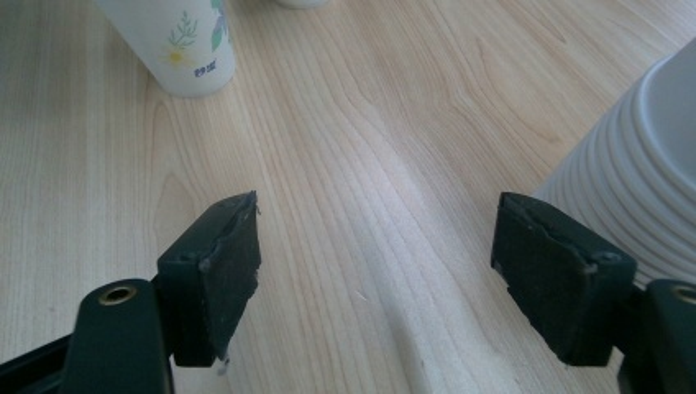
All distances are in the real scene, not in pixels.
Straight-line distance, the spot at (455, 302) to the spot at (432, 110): 119 millimetres.
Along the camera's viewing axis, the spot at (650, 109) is 100 millimetres out.
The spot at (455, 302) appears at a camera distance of 170 millimetres.
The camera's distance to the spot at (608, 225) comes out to 117 millimetres.
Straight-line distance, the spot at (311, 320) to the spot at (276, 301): 19 millimetres.
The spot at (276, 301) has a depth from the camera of 171 millimetres.
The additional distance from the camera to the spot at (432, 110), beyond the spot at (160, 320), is 167 millimetres.
